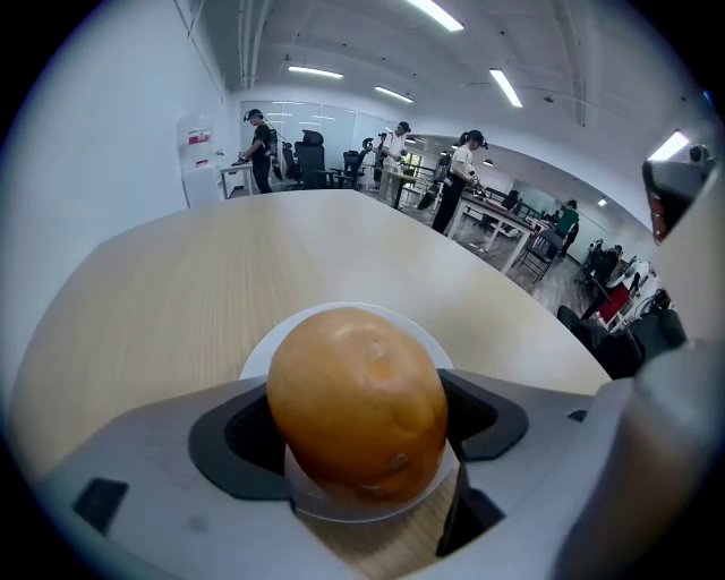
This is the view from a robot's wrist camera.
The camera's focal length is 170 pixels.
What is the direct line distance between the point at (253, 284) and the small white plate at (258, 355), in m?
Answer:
0.09 meters
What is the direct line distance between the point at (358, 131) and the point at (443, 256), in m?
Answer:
5.64 meters
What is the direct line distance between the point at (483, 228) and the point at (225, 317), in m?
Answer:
4.96 meters
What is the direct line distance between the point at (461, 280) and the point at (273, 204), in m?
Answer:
0.46 meters
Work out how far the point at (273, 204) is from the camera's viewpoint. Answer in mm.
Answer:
388 millimeters
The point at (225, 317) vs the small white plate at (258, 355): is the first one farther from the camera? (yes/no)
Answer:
yes
